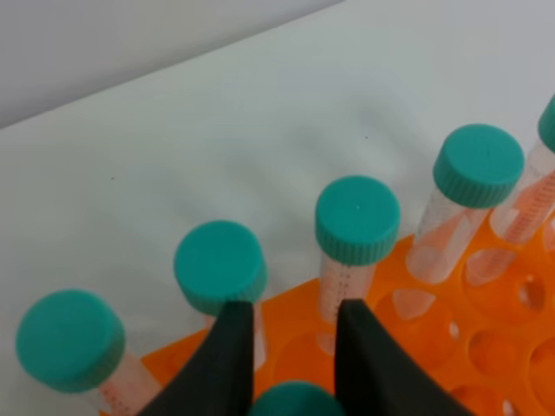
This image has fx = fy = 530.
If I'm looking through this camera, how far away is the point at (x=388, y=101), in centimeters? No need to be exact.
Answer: 31
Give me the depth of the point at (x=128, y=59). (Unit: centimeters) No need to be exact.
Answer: 32
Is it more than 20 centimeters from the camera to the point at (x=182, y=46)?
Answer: yes
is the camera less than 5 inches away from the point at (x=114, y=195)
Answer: no
